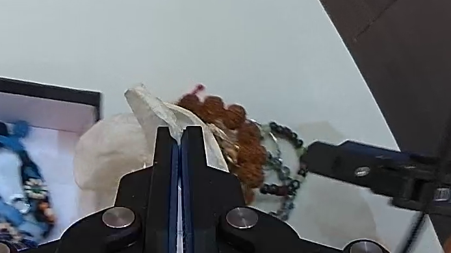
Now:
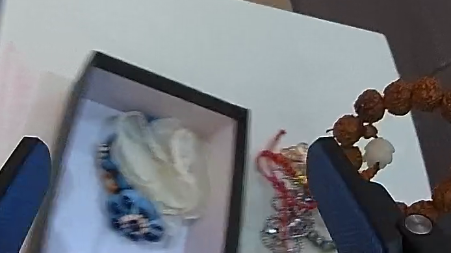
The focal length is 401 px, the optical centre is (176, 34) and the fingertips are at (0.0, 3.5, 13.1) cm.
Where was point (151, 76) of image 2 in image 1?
out of view
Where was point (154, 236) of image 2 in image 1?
[29, 241]
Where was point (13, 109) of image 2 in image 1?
out of view
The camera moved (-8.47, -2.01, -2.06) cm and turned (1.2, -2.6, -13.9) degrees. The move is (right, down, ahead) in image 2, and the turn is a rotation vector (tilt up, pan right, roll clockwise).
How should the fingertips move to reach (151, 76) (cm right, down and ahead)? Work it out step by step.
Same point in image 1: out of view, so can't triangulate
Estimated depth ≈ 22.8 cm
Right of the camera = (x − centre x) × depth / focal length = (151 − 176) × 22.8 / 401 = -1.4 cm
Down from the camera = (y − centre y) × depth / focal length = (76 − 34) × 22.8 / 401 = 2.4 cm
Offset = (right, down, depth) − fingertips = (-1.4, 2.4, 22.8) − (0.0, 3.5, 13.1) = (-1.4, -1.1, 9.7) cm
Is that point where the fingertips would close? no
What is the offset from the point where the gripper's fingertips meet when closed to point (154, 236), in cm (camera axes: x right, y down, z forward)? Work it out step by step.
Same point in image 1: (29, 241)
Lens distortion: too large to triangulate
Estimated depth ≈ 21.6 cm
Right of the camera ≈ -1.3 cm
Down from the camera ≈ 12.0 cm
Offset = (right, down, depth) − fingertips = (-1.3, 12.0, 21.6) − (0.0, 3.5, 13.1) = (-1.3, 8.5, 8.5) cm
Is that point where the fingertips would close? no
